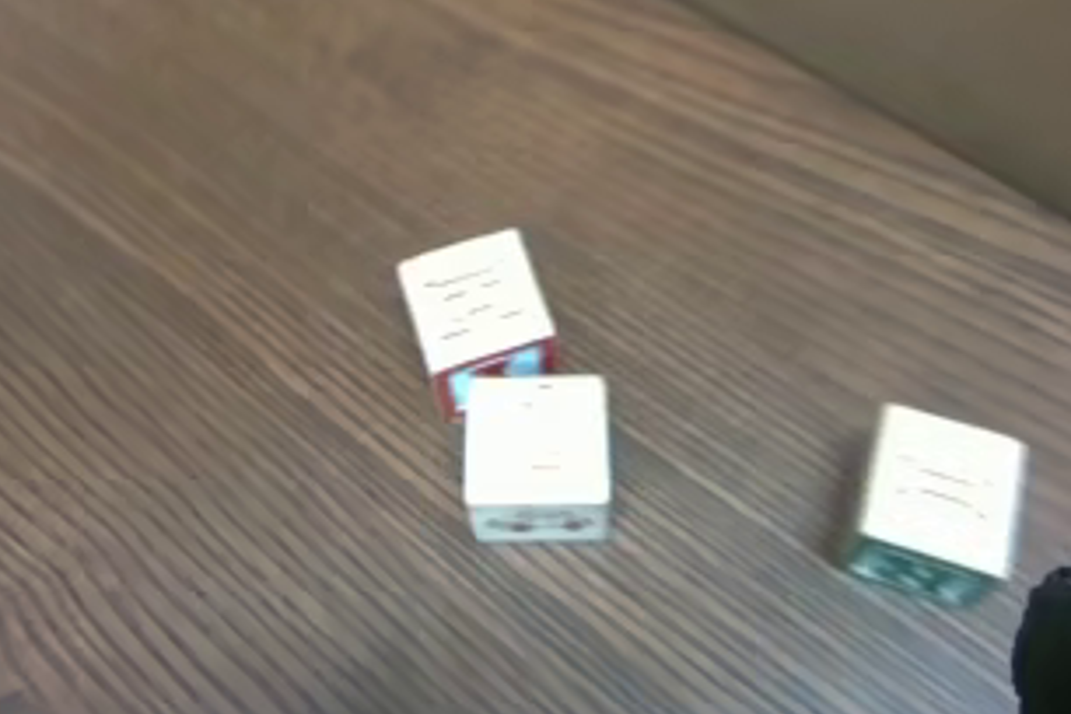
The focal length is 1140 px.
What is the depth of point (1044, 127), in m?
0.297
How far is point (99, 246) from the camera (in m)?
0.313
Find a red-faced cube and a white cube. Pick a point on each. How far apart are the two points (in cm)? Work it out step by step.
Red-faced cube: pixel (481, 320), depth ≈ 26.2 cm
White cube: pixel (537, 435), depth ≈ 24.6 cm
Offset across the image ≈ 2.7 cm
Depth offset = 26.2 - 24.6 = 1.6 cm
Distance = √(offset across the image² + depth offset²) = √(2.7² + 1.6²) = 3.1 cm
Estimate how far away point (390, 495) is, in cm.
27.2
